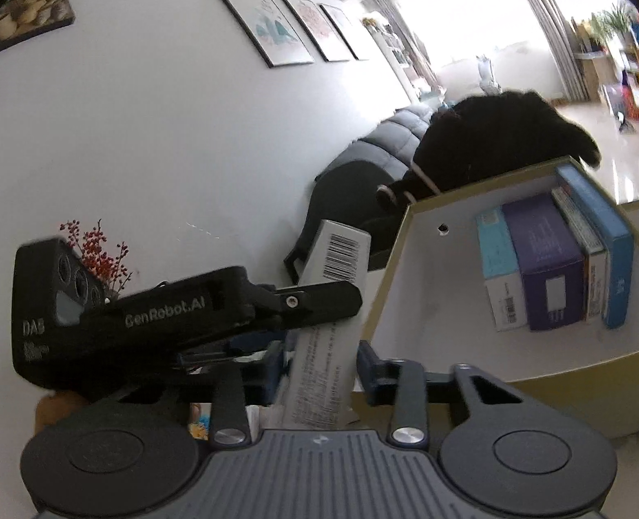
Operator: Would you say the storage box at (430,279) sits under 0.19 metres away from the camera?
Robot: No
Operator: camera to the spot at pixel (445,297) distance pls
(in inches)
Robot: 14.5
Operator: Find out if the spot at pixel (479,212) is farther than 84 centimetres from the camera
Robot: No
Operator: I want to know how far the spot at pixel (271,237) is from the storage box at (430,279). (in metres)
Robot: 0.834
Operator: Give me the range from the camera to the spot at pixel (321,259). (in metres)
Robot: 0.159
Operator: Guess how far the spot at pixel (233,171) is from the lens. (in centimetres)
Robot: 106.7
